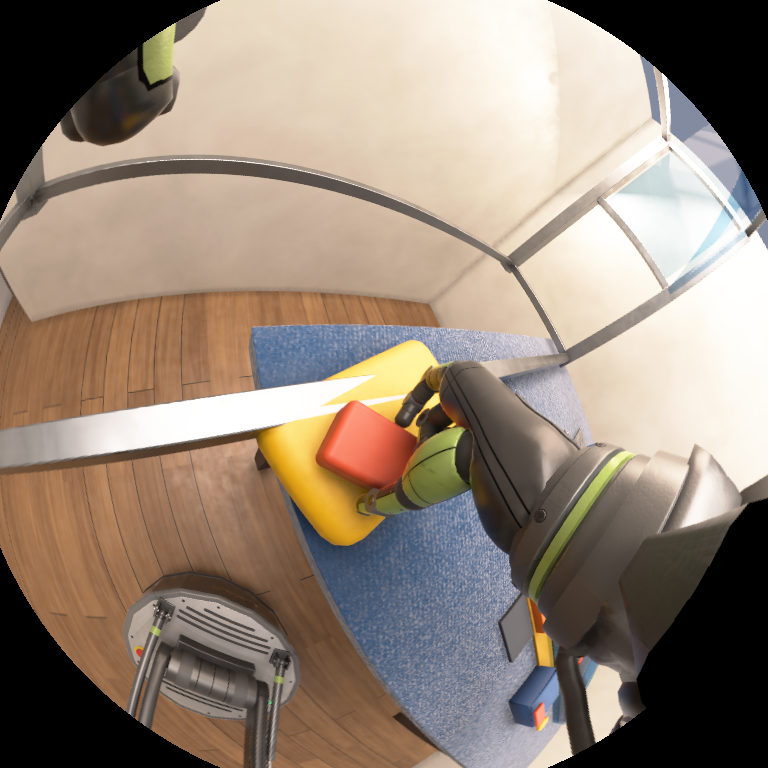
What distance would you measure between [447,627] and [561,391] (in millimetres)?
766

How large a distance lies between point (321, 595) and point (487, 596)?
29.70 inches

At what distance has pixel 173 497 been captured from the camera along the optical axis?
0.567 meters

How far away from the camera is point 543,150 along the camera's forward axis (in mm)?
621

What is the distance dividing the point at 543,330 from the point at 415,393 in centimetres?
133.9

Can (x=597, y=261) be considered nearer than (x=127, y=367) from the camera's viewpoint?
No

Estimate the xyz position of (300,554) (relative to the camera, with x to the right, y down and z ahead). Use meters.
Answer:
(-0.299, 0.610, 0.722)

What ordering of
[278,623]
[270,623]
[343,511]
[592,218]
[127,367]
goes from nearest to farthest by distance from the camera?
[343,511] → [270,623] → [278,623] → [127,367] → [592,218]

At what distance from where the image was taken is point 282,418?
167mm

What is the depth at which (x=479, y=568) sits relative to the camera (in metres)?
0.255

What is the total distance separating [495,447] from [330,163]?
95.1 cm

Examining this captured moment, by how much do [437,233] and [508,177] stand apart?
0.485 metres

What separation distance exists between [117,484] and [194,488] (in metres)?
0.315

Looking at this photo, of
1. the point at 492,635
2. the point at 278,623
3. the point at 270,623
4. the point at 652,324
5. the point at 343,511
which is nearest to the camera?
the point at 343,511

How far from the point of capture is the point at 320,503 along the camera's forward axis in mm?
159

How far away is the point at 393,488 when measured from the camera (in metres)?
0.131

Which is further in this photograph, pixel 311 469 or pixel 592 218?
pixel 592 218

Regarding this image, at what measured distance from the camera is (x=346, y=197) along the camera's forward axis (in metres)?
0.767

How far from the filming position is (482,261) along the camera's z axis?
1397 mm

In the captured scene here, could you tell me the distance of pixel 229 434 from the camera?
0.142 m

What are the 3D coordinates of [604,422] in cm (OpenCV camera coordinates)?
(114.0, 19.9, 93.8)

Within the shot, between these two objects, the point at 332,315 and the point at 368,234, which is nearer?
the point at 368,234

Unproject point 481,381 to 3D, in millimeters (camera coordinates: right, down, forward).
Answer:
(45, -1, 110)
